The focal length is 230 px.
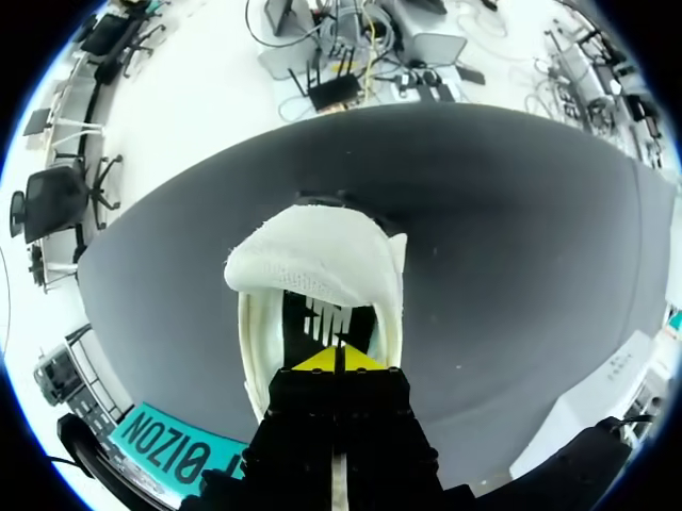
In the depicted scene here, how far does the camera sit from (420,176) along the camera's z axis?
0.491ft

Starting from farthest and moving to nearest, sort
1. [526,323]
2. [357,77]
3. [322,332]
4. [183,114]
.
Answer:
[183,114] → [357,77] → [526,323] → [322,332]

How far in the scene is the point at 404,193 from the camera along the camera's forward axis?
0.15 metres

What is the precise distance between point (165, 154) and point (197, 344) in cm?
136.8

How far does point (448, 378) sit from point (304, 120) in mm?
265

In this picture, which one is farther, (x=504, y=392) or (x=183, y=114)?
(x=183, y=114)

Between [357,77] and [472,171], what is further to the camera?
[357,77]

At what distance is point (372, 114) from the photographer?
14.4 centimetres

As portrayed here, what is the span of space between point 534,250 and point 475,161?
0.320ft

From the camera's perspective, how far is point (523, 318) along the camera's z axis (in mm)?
162

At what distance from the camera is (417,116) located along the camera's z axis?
140 millimetres

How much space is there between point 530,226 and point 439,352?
5.55 inches

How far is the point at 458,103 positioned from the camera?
0.434 feet

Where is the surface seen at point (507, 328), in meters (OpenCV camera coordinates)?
(0.158, 0.064, 0.165)

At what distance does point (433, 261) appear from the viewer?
16.2cm

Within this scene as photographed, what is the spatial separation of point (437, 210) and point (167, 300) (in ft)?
0.95

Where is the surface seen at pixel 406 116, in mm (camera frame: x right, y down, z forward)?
(49, -111, 141)

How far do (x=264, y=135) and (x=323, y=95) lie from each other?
2.499 feet

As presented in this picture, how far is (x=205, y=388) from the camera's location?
0.23 metres

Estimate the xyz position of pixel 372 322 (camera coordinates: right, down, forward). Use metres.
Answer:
(0.018, 0.036, 0.129)

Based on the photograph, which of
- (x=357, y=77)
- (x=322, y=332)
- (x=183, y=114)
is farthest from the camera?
(x=183, y=114)

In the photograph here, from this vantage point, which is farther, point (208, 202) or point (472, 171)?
point (208, 202)

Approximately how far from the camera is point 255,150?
0.521 ft
